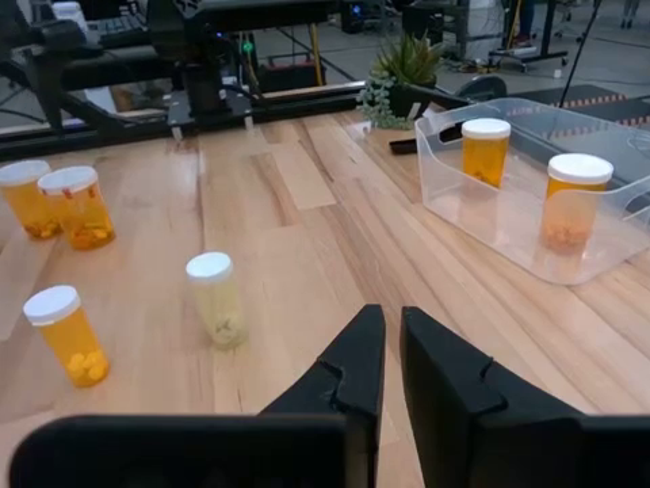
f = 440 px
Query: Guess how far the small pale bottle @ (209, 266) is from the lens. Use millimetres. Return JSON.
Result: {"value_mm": 272}
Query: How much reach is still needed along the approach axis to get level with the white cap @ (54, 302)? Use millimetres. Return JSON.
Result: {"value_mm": 124}
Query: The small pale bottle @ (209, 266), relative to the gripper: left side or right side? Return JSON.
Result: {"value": "left"}
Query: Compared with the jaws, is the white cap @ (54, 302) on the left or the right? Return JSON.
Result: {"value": "left"}
